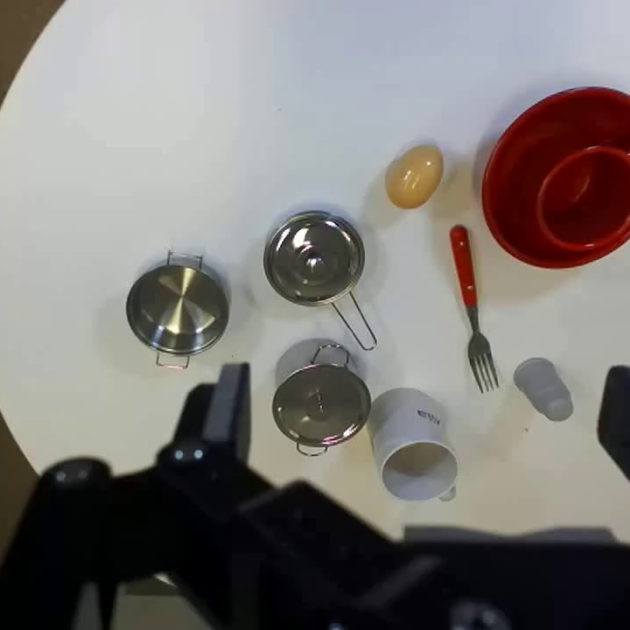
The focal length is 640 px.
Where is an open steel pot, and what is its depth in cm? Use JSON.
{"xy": [178, 308], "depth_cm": 65.5}
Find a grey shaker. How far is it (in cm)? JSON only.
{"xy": [542, 388], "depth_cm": 68.3}
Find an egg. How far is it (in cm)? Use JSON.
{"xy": [416, 177], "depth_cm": 58.2}
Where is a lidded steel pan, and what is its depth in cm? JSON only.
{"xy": [314, 259], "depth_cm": 62.0}
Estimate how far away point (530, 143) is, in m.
0.586
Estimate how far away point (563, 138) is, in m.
0.579
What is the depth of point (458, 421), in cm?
74.9
